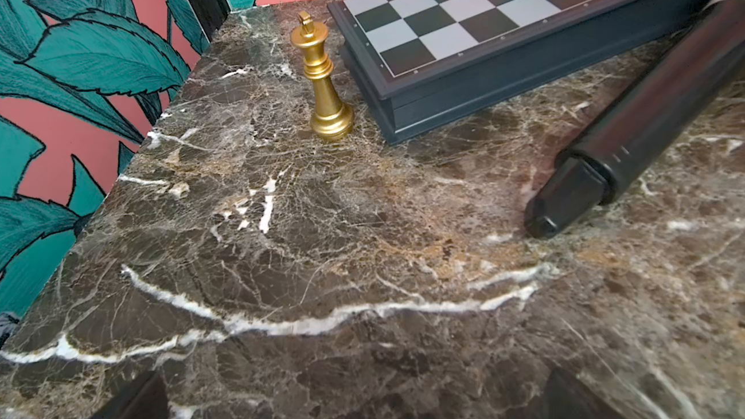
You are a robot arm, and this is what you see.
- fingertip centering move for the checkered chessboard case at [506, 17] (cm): right 10.0 and up 5.9
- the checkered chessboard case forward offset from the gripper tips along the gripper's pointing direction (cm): 19.7
